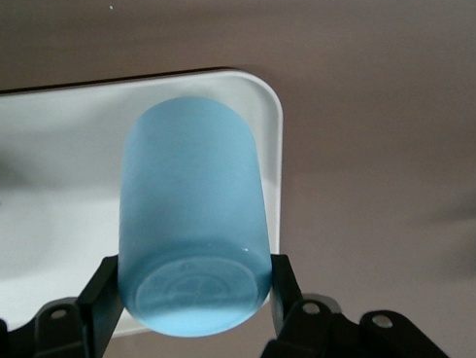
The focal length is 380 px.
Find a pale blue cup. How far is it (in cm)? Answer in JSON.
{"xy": [194, 261], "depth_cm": 12.3}
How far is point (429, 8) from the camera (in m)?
0.228
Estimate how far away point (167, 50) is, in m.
0.217
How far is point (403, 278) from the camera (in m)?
0.357
